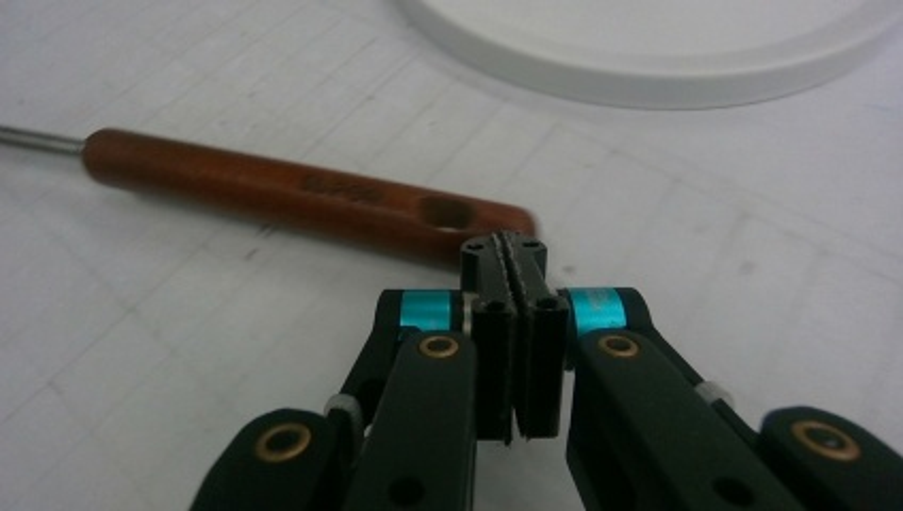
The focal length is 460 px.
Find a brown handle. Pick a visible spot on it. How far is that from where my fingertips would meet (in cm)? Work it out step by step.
Where the fingertips would meet: at (488, 281), depth ~ 11.2 cm
Brown handle: at (405, 218), depth ~ 11.0 cm
Forward = object depth - fingertip depth = 11.0 - 11.2 = -0.2 cm
Right of the fingertips ~ -2.0 cm
Down from the fingertips ~ -1.5 cm
Total distance = sqrt(forward**2 + right**2 + down**2) = sqrt((-0.2)**2 + (-2.0)**2 + (-1.5)**2) = 2.5 cm
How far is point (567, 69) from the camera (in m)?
0.143
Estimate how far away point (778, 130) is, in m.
0.139
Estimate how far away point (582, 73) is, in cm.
14.2
